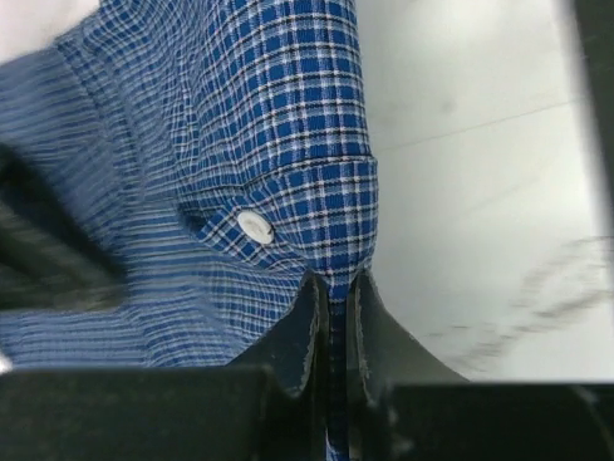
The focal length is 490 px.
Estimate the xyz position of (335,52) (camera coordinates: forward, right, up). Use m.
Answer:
(0.150, 0.009, 0.055)

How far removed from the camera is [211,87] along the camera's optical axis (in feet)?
0.61

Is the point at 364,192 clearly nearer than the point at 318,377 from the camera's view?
No

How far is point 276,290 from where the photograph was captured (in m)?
0.20

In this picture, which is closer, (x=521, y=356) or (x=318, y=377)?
(x=318, y=377)

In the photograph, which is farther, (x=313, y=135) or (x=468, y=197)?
(x=468, y=197)

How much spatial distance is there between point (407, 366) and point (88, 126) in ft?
0.92

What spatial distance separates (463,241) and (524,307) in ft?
0.11

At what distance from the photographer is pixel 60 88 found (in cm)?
31.7

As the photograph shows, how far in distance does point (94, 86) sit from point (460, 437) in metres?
0.32

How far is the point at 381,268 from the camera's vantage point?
0.22 meters

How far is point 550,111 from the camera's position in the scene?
170 millimetres

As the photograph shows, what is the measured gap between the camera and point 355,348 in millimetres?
87

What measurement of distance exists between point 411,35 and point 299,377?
0.543 feet

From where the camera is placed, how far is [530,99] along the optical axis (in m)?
0.17

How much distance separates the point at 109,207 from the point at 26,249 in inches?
2.82

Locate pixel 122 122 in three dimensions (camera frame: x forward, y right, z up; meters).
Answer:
(0.284, -0.104, 0.061)

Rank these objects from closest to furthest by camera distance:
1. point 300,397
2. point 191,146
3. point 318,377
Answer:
point 300,397, point 318,377, point 191,146

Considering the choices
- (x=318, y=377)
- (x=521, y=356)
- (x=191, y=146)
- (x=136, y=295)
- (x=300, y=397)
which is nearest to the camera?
(x=300, y=397)

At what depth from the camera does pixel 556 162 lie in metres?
0.17

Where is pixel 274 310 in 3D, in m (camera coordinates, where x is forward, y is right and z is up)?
(0.203, -0.013, -0.033)

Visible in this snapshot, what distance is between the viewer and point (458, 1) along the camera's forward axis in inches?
7.16

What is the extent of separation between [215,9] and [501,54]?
0.10 metres
